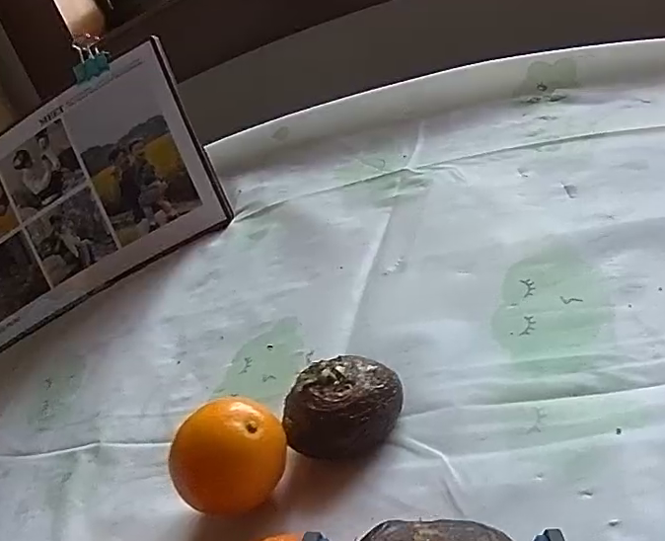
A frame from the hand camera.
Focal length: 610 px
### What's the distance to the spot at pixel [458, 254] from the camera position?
26.4 centimeters.

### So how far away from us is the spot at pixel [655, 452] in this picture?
14.4 centimeters.

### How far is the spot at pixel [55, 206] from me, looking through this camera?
41.1 centimeters.

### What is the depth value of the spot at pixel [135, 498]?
22.3 centimeters.

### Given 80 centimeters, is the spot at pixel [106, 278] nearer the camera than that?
Yes.

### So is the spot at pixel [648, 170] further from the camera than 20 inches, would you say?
No.

